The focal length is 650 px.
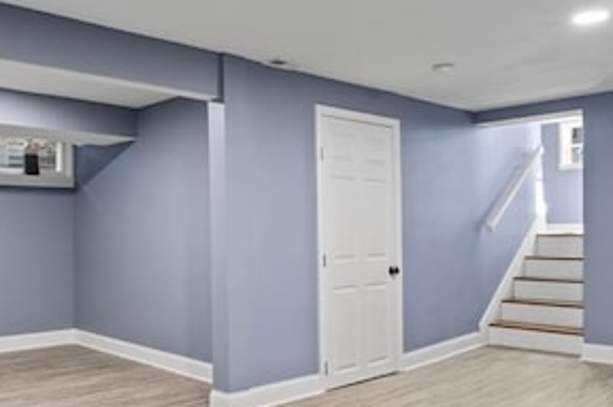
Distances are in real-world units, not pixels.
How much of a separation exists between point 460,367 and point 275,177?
8.47 ft

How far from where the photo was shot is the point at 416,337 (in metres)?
6.09

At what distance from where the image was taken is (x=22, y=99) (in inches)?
202

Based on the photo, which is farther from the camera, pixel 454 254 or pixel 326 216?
pixel 454 254

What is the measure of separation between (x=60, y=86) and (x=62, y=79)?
32 cm

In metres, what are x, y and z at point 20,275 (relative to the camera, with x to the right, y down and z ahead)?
(-2.97, 0.74, 6.24)

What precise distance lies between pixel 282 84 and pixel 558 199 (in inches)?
217

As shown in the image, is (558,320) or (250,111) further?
(558,320)

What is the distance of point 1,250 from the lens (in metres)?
6.11

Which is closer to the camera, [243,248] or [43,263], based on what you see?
[243,248]

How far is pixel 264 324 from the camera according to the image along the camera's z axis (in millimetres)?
4554

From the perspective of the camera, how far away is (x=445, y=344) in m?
6.48

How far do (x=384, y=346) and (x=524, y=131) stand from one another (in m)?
3.65

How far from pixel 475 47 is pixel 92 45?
248cm

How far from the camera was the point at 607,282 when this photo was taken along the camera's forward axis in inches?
248

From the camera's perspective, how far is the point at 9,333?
611cm

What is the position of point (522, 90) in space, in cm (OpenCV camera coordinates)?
(179, -95, 611)

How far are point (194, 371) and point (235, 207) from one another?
170 centimetres

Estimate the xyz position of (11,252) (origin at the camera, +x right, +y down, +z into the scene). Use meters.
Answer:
(-3.03, 0.50, 6.19)

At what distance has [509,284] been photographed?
7.64m

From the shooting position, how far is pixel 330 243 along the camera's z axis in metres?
5.15
